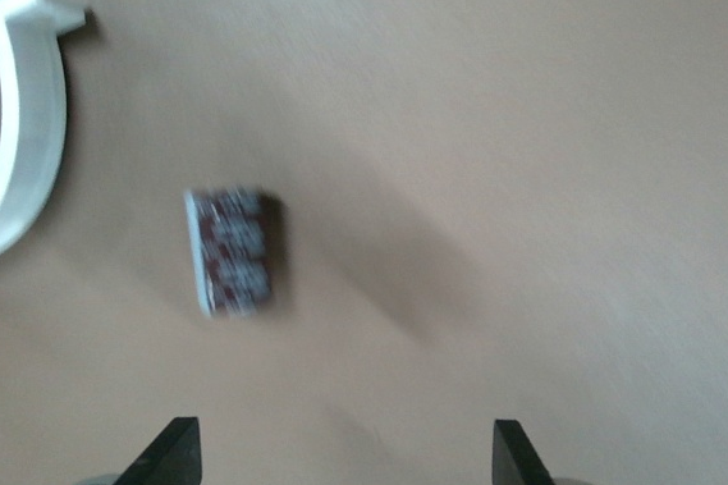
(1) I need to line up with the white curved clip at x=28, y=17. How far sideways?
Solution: 121 millimeters left
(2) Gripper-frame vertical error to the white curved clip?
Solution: 151 millimeters up
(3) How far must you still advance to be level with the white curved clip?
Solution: 35 millimeters
